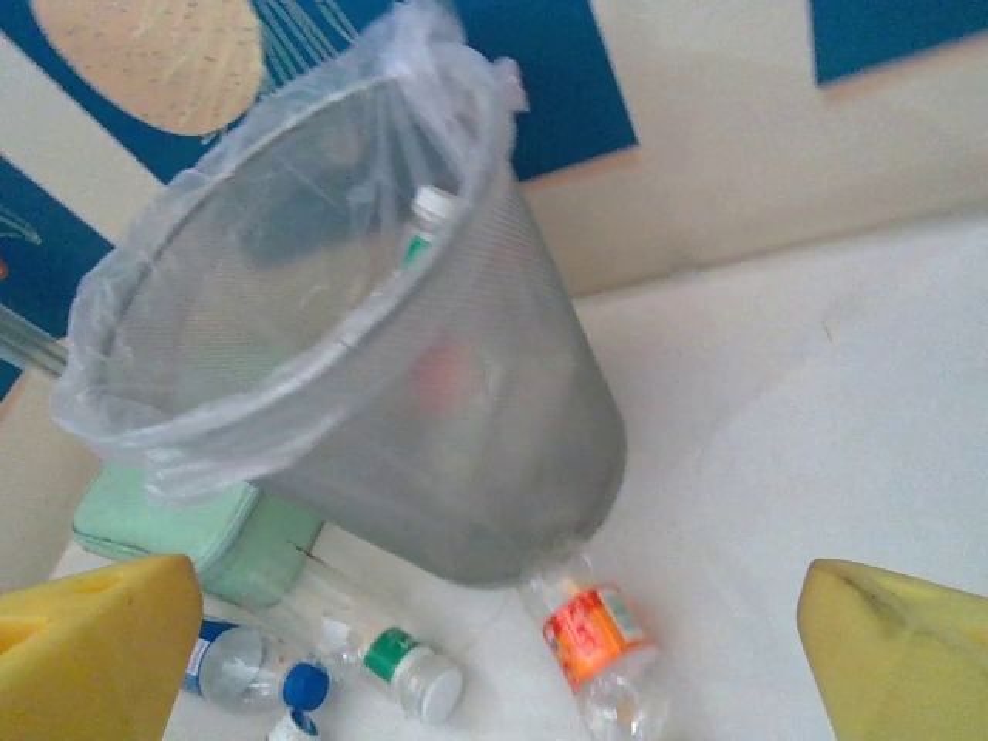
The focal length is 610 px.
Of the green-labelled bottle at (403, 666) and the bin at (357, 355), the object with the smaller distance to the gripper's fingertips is the bin.
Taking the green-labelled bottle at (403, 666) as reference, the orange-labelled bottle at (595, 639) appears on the right side in the photo.
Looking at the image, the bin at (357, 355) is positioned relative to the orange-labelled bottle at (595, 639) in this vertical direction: up.
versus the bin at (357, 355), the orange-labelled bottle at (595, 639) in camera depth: farther
